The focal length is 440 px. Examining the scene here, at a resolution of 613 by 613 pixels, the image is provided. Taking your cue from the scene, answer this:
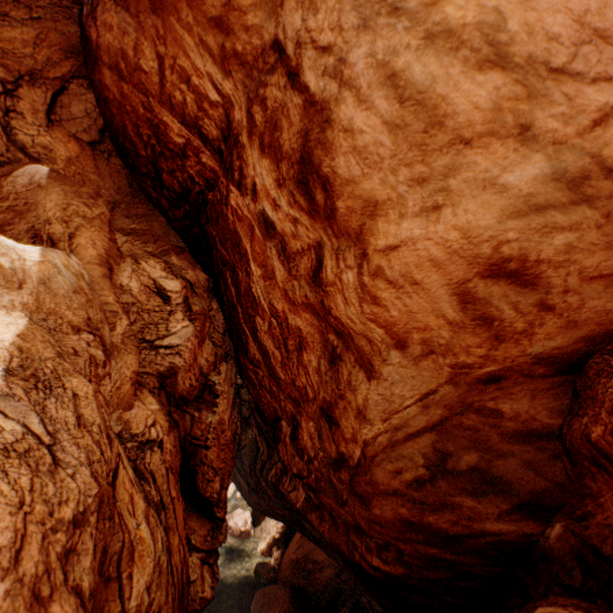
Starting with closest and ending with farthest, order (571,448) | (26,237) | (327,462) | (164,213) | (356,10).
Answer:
(356,10) < (571,448) < (26,237) < (327,462) < (164,213)

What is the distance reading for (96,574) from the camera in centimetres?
599

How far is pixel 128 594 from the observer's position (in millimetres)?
6728

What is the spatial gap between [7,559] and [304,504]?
13.0m

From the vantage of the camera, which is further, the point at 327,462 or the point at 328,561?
the point at 328,561

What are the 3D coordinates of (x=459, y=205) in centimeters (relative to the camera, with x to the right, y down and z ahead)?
(299, -196, 890)

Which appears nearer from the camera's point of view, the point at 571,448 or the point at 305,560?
the point at 571,448

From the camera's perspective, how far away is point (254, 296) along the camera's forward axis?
13.3m

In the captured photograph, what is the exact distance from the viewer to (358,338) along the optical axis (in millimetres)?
10769

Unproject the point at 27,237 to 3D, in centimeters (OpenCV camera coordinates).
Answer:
(-726, -176, 1111)

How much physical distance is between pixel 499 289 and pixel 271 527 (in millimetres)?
30170

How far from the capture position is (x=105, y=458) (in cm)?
715

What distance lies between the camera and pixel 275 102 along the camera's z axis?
10.5 m

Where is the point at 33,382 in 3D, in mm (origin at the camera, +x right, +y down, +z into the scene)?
(-4605, 1285, 7036)

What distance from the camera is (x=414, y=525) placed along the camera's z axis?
11.4 m

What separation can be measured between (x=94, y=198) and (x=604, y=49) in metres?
12.3

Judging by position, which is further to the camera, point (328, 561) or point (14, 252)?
point (328, 561)

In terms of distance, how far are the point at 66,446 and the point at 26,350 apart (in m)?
1.96

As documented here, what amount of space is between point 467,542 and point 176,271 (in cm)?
1164

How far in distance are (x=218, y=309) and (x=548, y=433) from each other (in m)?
11.4

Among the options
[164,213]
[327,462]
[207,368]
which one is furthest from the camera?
[164,213]

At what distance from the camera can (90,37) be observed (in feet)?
50.8

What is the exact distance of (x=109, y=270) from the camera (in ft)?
38.5
